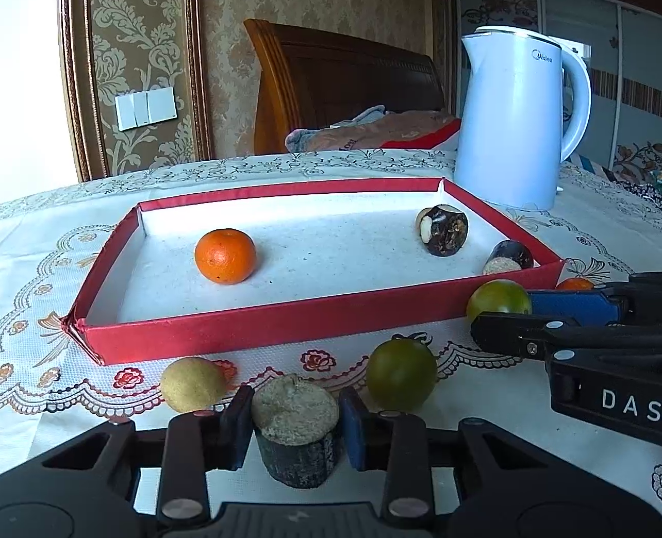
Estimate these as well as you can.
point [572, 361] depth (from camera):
99 mm.
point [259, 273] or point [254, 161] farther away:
Point [254, 161].
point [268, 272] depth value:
287 mm.
